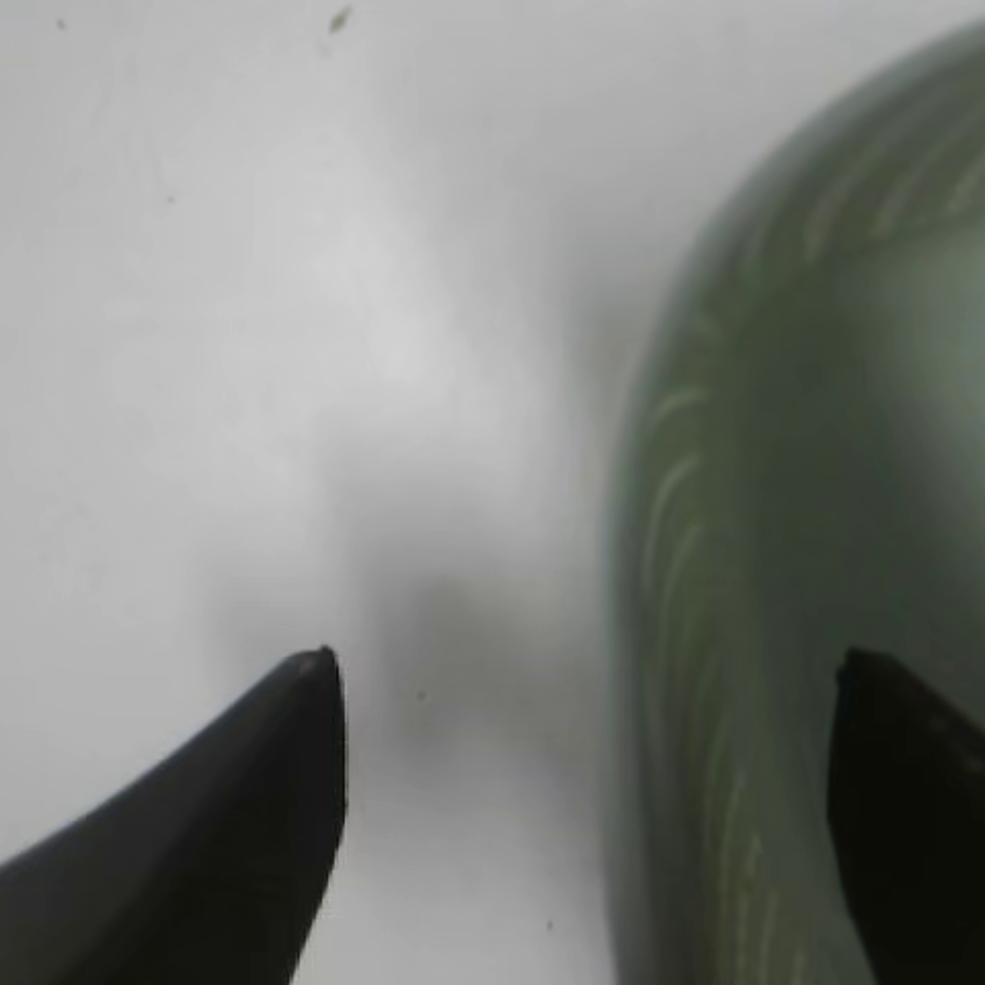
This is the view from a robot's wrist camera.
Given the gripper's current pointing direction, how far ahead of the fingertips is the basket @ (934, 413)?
60 mm

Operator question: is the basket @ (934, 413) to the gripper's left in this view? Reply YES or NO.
NO

